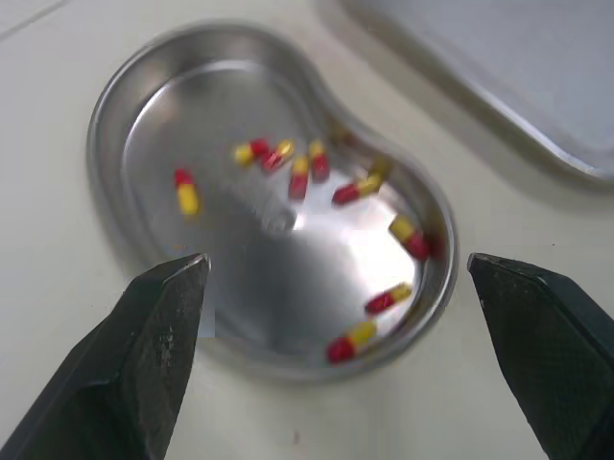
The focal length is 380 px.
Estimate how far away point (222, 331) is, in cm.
15.7
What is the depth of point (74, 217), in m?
0.178
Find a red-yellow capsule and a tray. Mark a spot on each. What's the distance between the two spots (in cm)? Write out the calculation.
Red-yellow capsule: pixel (401, 229), depth ≈ 17.0 cm
Tray: pixel (297, 267), depth ≈ 16.8 cm
Difference in the image plane ≈ 5.0 cm
Depth difference = 17.0 - 16.8 = 0.2 cm
Straight-line distance = √(difference in the image plane² + depth difference²) = √(5.0² + 0.2²) = 5.0 cm
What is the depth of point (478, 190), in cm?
18.2
